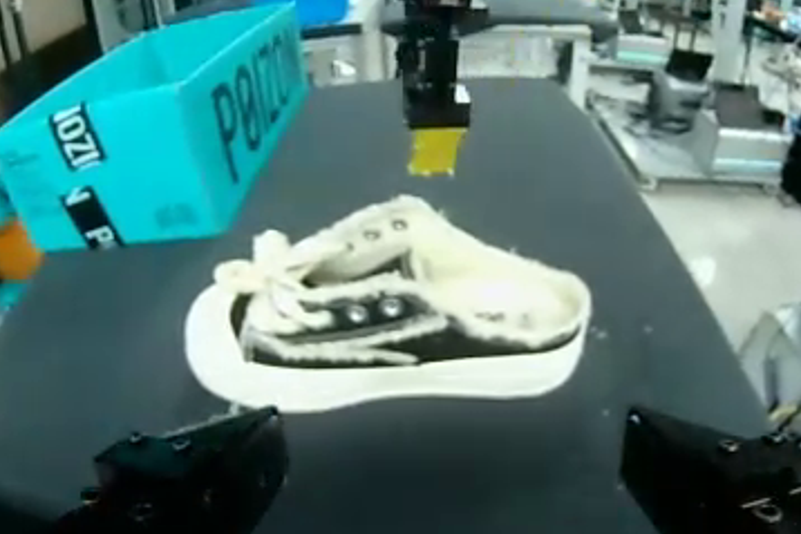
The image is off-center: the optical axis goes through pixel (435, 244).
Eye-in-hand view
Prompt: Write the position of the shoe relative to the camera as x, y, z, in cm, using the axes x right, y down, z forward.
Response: (-2.9, 2.6, 23.2)

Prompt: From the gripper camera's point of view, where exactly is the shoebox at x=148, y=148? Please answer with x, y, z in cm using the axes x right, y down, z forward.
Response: (-26.6, -9.1, 35.0)

